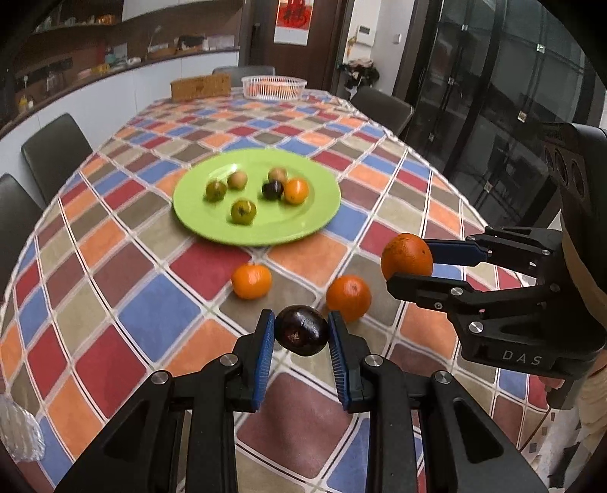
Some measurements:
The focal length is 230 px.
Question: What's the z-distance of the point at (300, 69) from the camera? Tell me briefly.
Answer: Around 1.797 meters.

Question: Depth check: is the dark plum seen at (302, 331) in front of the point at (202, 316) from the camera's point of view? True or false?
Answer: true

Question: Need depth of the tablecloth seen at (159, 311) from the camera. Tell me briefly.
Answer: The depth is 0.182 meters.

Question: is the point at (181, 372) behind the point at (202, 299) depth-wise
True or false?
Answer: false

Question: distance camera the point at (158, 300)
Tell me briefly.
Answer: Roughly 0.188 meters from the viewpoint.

